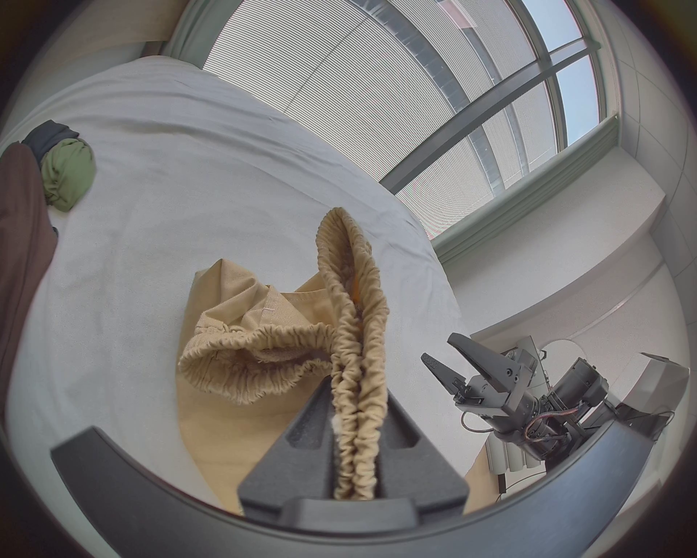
Q1. the depth at the point at column 482, row 338?
A1. Approx. 72.5 in

Q2. Where along the depth axis is the point at column 252, row 148, counting from the camera?
A2. Approx. 14.9 in

Q3. Looking from the camera, how much further away is the point at column 346, row 166 than the point at column 192, row 223?
A3. Approx. 24.4 in

Q4. What's the distance to the point at column 252, row 210 from the camera position?
A4. Approx. 11.8 in

